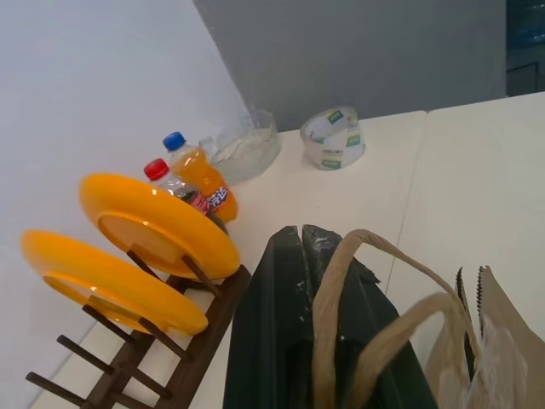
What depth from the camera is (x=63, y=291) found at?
1.084 feet

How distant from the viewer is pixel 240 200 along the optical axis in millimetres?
558

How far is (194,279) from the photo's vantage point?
41.2cm

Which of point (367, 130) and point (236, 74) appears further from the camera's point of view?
point (236, 74)

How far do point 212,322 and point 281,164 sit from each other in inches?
12.43

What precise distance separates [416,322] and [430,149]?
1.449 feet

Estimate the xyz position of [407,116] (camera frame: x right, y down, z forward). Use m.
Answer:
(0.218, -0.146, 0.539)

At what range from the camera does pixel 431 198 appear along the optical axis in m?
0.39

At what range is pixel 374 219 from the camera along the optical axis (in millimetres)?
403

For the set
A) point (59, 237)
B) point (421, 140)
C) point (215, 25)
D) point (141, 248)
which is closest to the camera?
point (59, 237)

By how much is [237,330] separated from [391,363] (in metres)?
0.03

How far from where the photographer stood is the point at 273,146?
615 mm

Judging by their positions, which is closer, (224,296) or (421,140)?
(224,296)

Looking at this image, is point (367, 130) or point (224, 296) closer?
point (224, 296)

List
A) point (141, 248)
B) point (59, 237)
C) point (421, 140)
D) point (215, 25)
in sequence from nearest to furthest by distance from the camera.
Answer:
point (59, 237)
point (141, 248)
point (421, 140)
point (215, 25)

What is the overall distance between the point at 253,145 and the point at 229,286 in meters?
0.29

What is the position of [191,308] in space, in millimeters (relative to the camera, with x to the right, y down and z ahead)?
(-73, 92, 299)

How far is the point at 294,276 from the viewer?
67 millimetres

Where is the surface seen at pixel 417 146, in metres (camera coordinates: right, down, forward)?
(0.204, -0.084, 0.471)

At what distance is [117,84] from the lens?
518 millimetres

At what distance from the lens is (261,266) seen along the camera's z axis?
0.242 feet

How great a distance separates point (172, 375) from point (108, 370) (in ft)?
0.27

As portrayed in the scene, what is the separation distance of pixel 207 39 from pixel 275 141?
0.27 m
